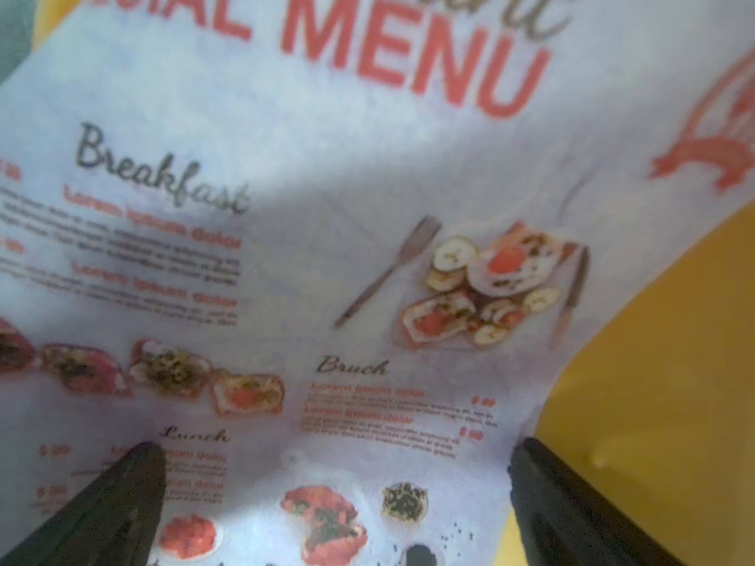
Tool tip moves 5 cm along its heading. Still short of the paper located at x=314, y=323 afterwards? Write 1 for yes and 0 for no.
Answer: 0
How far is the yellow tray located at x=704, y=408 from the fingertips, broken down into sideways, up-down and forward-back in cm?
Answer: 8.0 cm to the right; 2.6 cm up; 0.4 cm back
I'm trying to aim at the paper — tell me the sideways and up/down shift. Measure in cm.
Answer: 0.7 cm to the left; 2.9 cm up
